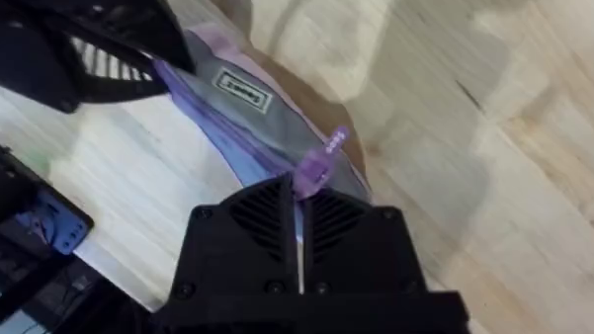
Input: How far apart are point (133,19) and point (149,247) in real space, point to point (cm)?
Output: 30.8
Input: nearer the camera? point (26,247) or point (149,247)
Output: point (149,247)
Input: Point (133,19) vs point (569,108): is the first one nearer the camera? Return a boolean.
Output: True
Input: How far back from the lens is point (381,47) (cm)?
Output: 27.5
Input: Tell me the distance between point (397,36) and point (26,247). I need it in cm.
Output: 220.9
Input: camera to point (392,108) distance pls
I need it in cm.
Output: 29.3
